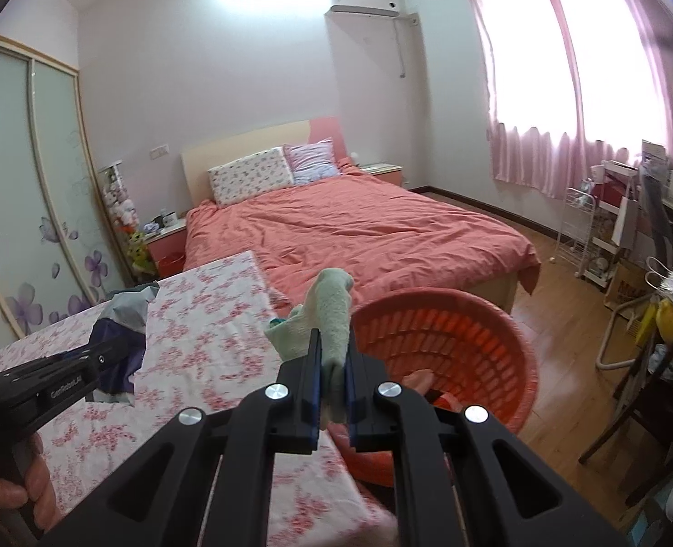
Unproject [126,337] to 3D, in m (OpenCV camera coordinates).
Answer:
(-0.163, 0.050, 0.169)

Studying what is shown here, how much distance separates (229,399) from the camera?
276mm

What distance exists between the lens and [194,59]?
1689 millimetres

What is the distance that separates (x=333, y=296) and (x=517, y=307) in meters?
1.566

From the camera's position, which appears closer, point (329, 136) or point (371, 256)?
point (371, 256)

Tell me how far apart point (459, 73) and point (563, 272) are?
2108mm

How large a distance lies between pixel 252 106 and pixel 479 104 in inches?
83.87

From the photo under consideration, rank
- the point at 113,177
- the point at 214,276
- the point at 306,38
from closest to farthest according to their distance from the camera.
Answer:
the point at 214,276, the point at 113,177, the point at 306,38

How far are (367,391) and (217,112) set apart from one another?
103.92 inches

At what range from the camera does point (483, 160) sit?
233.1cm

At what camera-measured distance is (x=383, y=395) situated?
0.071 metres

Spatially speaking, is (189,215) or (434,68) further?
(434,68)

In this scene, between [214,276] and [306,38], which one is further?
[306,38]

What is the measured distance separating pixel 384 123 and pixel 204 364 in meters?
3.009

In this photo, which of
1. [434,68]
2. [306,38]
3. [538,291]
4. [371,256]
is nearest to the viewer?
[371,256]

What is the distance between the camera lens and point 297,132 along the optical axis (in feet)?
7.563

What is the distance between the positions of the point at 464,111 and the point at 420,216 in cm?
186.3

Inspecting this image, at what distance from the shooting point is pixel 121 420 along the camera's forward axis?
9.47 inches

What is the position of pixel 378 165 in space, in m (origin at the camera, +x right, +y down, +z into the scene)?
(0.439, -1.109, 2.721)

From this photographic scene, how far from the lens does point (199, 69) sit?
69.14 inches

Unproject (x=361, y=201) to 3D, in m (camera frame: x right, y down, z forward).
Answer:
(0.153, -0.440, 1.669)

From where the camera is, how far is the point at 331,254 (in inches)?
43.66

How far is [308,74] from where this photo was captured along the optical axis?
216.5 cm
